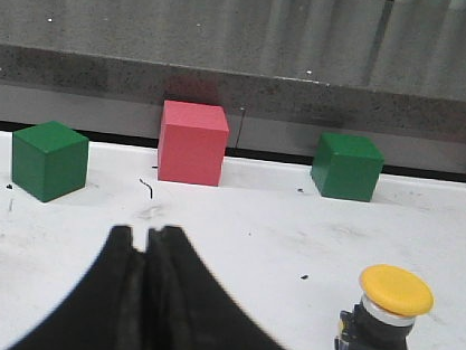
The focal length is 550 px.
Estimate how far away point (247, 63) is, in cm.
58.5
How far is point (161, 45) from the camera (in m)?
0.606
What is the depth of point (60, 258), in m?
0.402
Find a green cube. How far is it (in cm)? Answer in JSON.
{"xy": [48, 166], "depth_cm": 45.0}
